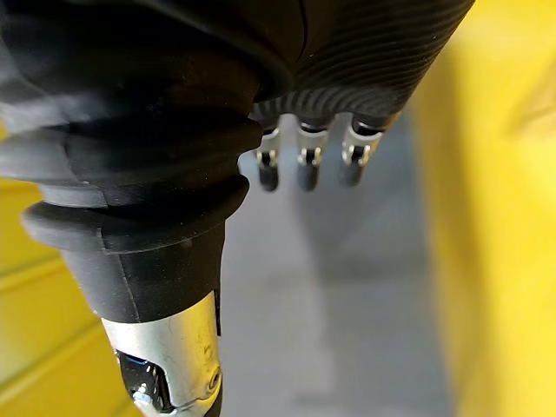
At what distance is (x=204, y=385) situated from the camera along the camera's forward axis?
97mm

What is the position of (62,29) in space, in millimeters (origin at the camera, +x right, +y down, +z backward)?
(-30, -27, -37)

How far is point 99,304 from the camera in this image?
0.075 metres

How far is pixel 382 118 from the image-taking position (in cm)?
12.5

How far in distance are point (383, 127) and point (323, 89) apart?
70 millimetres

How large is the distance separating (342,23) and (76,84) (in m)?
0.059

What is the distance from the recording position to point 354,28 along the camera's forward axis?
0.212 feet

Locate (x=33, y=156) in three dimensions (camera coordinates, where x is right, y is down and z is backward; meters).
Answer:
(-0.044, -0.011, -0.048)

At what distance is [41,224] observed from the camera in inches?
2.31

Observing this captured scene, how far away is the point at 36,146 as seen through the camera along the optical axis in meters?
0.047

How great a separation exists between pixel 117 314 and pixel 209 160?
55mm

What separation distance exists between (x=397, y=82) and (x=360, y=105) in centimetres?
1.4

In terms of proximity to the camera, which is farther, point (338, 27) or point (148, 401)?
point (148, 401)

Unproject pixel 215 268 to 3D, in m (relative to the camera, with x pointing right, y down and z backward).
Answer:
(-0.018, 0.016, -0.084)

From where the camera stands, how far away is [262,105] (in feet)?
0.294

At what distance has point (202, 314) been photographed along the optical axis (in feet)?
0.290

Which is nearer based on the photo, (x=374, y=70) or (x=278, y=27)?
(x=278, y=27)

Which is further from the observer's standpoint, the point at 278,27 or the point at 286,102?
the point at 286,102

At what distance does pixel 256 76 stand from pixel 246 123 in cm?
1.1

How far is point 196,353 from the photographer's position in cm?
9.3
